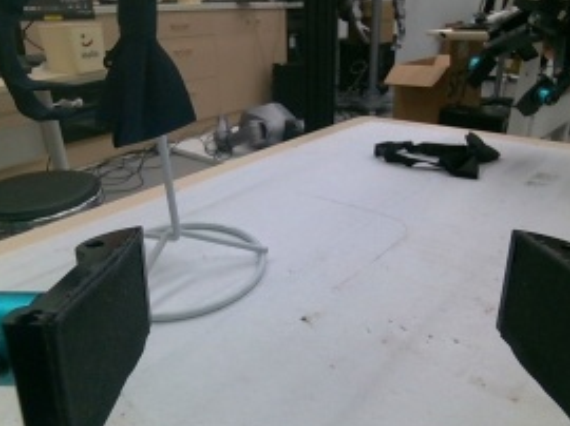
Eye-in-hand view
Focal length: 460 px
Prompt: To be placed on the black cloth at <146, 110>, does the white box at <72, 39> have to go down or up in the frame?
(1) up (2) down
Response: 2

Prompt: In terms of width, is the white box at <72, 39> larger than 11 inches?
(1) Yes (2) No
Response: 2

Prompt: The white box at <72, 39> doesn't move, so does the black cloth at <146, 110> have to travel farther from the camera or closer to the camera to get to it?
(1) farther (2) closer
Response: 1

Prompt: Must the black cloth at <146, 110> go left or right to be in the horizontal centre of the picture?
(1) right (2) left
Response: 1

